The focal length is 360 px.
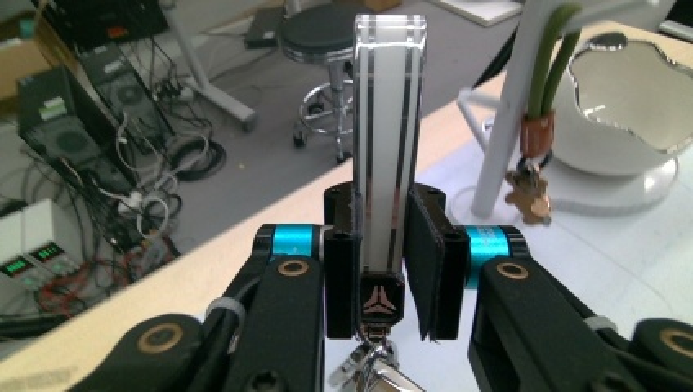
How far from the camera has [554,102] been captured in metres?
0.309

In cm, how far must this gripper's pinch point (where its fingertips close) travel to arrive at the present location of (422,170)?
29.1

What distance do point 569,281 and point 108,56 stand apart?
168.2 cm

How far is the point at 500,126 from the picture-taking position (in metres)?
0.251

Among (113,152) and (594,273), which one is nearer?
(594,273)

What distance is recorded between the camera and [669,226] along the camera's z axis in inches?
12.53

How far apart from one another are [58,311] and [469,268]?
136.1 centimetres

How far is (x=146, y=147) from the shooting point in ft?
4.730

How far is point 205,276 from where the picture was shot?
353mm

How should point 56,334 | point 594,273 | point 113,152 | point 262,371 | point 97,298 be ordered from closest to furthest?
point 262,371 → point 594,273 → point 56,334 → point 97,298 → point 113,152

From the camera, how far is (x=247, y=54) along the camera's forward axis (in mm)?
1959

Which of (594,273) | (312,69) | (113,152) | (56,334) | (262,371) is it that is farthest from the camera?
(312,69)

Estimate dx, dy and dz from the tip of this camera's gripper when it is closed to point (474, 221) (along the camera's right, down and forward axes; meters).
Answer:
(0.109, 0.016, 0.215)

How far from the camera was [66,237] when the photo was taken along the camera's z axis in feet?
3.708

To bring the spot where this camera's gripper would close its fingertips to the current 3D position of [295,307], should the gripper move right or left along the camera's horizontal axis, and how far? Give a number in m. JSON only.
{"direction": "left", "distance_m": 0.018}

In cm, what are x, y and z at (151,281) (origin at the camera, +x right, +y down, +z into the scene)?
(-19.7, 8.6, 35.5)

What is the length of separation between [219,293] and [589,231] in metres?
0.349

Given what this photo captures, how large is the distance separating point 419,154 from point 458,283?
1.216ft

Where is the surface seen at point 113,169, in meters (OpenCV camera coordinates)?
(-0.844, -0.098, 1.276)

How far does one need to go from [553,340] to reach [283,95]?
5.595ft

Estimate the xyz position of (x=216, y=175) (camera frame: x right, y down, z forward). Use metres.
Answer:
(-0.497, -0.078, 1.354)

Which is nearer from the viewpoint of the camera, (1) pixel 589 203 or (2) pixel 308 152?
(1) pixel 589 203

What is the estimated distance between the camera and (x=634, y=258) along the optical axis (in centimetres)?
30.1

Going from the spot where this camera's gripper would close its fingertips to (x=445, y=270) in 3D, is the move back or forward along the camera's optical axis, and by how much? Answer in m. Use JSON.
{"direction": "back", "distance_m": 0.037}

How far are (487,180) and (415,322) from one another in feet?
0.430

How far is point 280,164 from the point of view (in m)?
1.352
